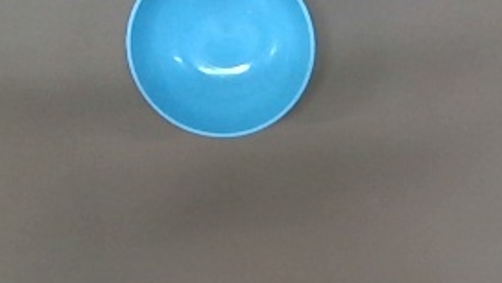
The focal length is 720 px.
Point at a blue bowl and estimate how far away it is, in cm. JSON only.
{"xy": [218, 32], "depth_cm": 54.7}
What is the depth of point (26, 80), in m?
0.564
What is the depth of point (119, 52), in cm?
56.0
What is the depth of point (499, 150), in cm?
59.0
